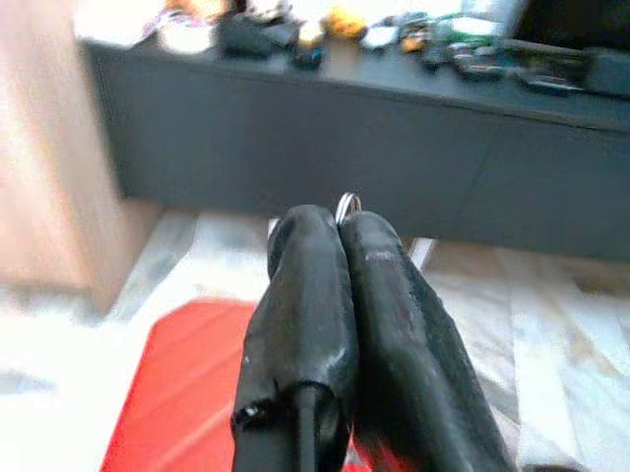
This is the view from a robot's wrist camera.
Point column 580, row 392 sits 37.0 in from the camera.
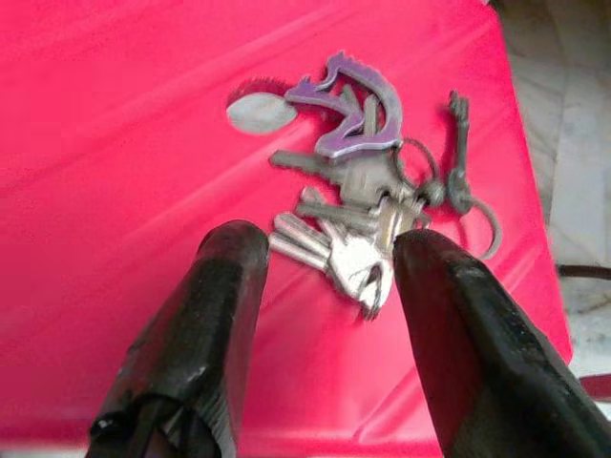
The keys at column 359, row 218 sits 5.6 in from the camera.
